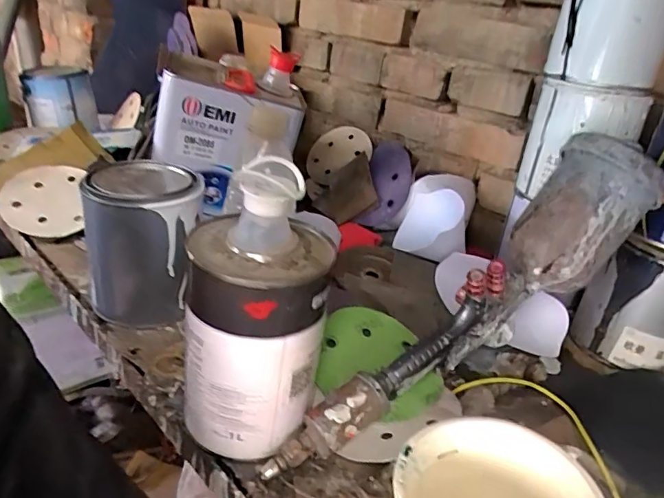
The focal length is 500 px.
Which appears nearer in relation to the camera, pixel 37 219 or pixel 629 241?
pixel 629 241

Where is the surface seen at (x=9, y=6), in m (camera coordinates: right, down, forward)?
(-1.195, -0.899, 1.856)

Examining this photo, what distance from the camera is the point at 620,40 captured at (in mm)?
453

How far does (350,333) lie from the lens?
46.3 centimetres

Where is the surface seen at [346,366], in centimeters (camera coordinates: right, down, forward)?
(1.3, 10.4, 44.4)

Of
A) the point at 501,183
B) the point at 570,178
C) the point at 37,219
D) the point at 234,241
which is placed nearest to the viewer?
the point at 234,241

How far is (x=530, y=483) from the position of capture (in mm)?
262

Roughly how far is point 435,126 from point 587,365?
1.350 ft

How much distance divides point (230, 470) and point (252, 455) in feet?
0.06

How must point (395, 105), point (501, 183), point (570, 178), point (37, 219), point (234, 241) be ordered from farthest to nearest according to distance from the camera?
point (395, 105), point (501, 183), point (37, 219), point (570, 178), point (234, 241)

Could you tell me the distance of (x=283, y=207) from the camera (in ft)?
1.03

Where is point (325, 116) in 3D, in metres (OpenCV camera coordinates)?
(-0.013, -0.252, 0.953)

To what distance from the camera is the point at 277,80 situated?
65.6cm

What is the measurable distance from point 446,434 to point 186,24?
1.01m

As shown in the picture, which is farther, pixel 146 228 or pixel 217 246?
pixel 146 228

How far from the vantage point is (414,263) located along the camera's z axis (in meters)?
0.61

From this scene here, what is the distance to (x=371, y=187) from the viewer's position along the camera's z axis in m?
0.77

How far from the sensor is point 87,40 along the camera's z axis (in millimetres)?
1376

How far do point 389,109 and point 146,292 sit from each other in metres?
0.52

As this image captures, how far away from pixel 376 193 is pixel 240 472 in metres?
0.48

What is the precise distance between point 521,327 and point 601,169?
0.20 m

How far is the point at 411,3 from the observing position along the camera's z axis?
828mm

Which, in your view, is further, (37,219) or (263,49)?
(263,49)
